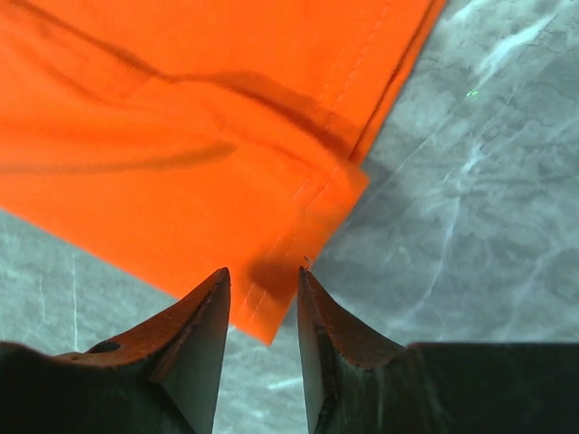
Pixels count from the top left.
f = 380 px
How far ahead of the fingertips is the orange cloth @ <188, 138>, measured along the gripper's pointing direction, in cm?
3.4cm

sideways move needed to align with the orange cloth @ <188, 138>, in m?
0.027m to the left

